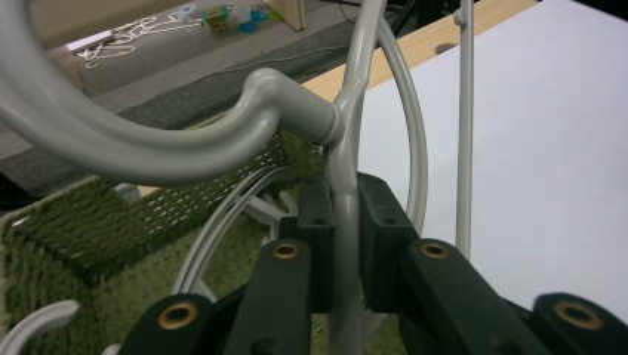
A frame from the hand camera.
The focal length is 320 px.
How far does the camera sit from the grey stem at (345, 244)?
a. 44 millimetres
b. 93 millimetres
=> b
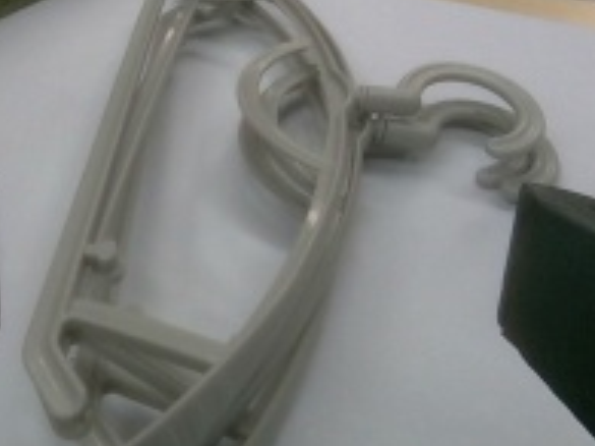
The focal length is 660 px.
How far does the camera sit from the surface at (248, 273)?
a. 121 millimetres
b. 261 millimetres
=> b
